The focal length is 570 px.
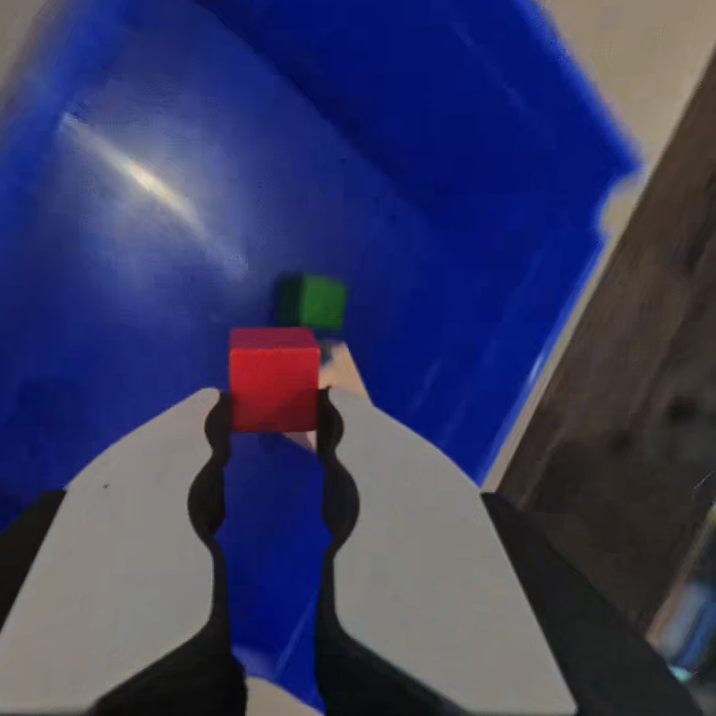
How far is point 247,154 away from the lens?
28.2 centimetres

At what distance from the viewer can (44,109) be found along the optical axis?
0.151 m

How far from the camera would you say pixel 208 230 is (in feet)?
0.898

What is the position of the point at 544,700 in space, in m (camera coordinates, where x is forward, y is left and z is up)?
(0.062, -0.020, -0.039)

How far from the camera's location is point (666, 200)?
1.590 metres

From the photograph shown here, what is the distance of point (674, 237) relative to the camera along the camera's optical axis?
1.630 m

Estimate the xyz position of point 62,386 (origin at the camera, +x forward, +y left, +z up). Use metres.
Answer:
(0.241, 0.136, -0.013)

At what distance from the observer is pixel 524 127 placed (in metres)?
0.280

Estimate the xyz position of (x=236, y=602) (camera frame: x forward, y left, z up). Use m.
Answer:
(0.295, 0.070, -0.138)

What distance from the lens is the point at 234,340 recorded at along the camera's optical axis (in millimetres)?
131

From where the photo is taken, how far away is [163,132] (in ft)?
0.849

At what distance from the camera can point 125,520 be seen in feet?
0.264
